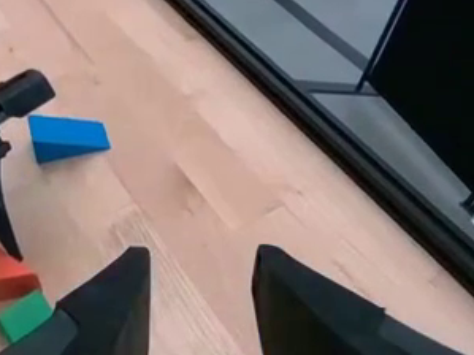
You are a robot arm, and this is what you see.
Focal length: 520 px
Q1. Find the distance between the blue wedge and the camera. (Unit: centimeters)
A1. 40.4

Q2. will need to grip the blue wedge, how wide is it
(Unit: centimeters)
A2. 3.4

